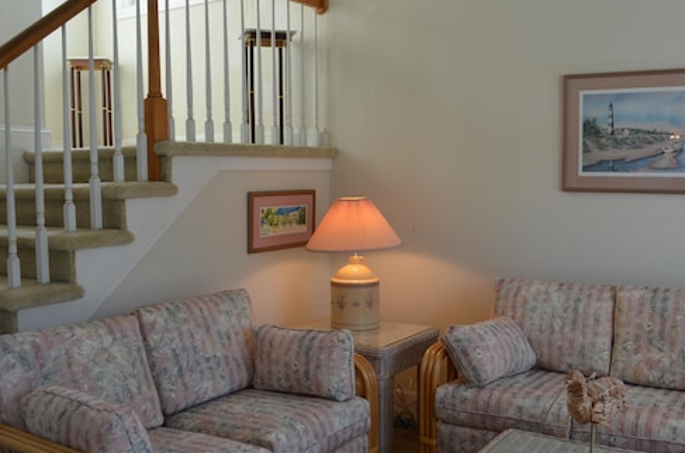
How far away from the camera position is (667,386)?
10.2 ft

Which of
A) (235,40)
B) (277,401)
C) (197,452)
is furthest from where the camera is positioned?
(235,40)

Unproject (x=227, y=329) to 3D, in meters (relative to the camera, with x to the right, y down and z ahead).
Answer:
(-0.50, 0.45, 3.32)

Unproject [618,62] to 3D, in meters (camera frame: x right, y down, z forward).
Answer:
(1.30, -0.77, 3.50)

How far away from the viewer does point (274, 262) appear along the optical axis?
13.4 feet

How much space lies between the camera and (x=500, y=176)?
3865mm

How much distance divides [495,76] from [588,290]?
1189mm

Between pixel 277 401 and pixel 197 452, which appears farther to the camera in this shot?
pixel 277 401

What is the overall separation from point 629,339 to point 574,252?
59cm

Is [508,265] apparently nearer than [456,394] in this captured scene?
No

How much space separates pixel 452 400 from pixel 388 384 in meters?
0.40

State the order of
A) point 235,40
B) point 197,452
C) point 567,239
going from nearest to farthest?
point 197,452 → point 567,239 → point 235,40

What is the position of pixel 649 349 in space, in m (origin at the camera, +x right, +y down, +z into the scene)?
(1.31, 0.53, 3.18)

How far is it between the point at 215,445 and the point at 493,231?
1.90m

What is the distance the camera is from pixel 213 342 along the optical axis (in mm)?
3238

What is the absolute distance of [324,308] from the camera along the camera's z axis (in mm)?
4482

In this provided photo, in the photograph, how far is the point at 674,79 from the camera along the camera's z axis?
3346 mm

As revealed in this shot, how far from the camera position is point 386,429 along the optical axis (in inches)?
139

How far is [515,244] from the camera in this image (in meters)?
3.85

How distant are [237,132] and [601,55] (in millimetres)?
2297

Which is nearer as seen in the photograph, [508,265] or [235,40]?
[508,265]

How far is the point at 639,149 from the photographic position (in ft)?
11.4

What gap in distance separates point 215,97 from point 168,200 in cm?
162
